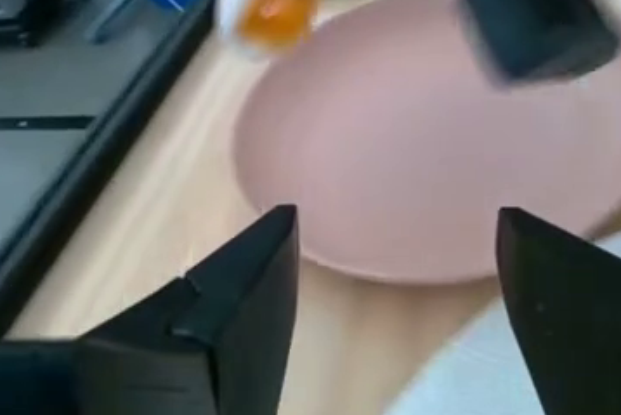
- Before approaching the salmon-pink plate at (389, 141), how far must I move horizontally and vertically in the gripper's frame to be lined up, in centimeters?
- Go 0.8 centimeters to the right and 4.0 centimeters down.
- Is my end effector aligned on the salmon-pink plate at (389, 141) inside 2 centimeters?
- no
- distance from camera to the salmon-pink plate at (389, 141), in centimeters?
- Maybe 27.7 centimeters.
